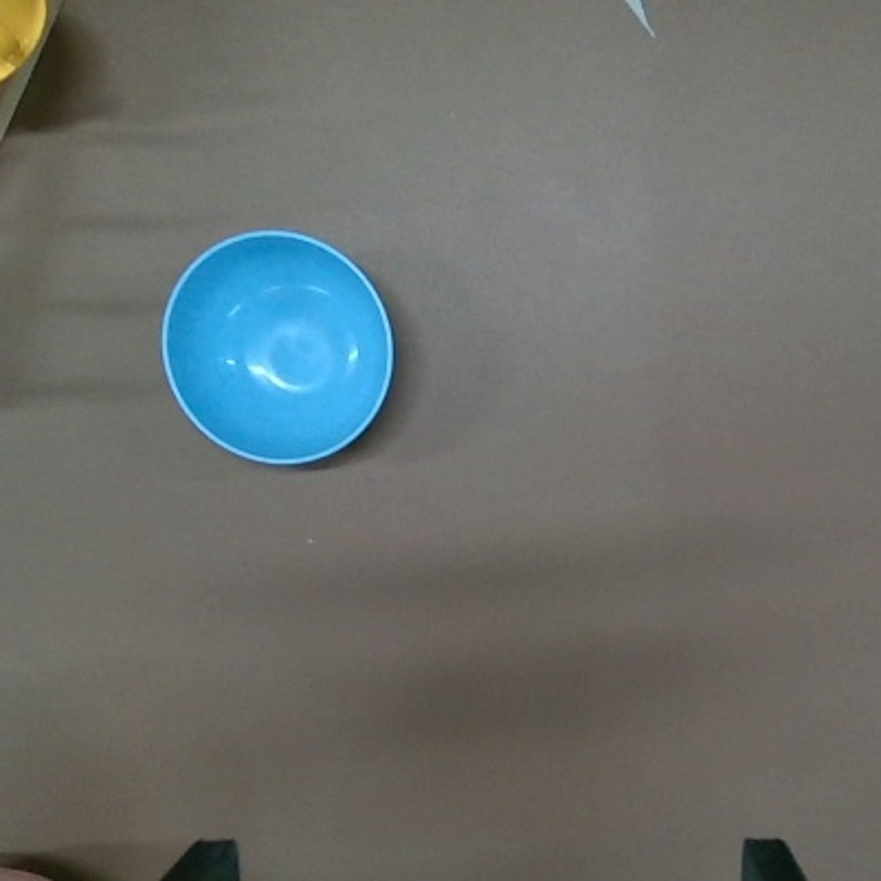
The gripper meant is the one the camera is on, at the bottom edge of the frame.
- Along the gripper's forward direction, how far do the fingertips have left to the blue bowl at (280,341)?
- 15.2 inches ahead.
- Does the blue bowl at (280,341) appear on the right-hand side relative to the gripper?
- No
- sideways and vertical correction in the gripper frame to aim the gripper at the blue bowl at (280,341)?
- Shift 6.3 inches left and 6.0 inches up.
